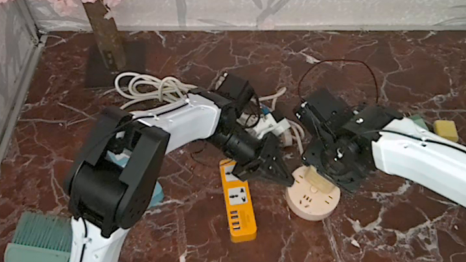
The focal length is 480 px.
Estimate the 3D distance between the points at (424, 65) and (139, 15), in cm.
72.8
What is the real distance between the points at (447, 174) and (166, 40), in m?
0.824
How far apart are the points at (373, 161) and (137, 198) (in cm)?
30.2
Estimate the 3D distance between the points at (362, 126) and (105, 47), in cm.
65.9
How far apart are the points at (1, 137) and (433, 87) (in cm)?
100.4
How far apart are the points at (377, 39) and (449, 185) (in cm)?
72.1
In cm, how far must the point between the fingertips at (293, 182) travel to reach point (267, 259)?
14.5
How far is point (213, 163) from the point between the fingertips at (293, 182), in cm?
18.5
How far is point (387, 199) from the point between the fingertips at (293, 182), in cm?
20.3
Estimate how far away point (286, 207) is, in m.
0.923
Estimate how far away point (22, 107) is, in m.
1.096
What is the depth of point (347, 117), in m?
0.702
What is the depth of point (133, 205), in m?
0.566
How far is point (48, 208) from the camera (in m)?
0.931
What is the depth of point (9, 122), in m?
1.104
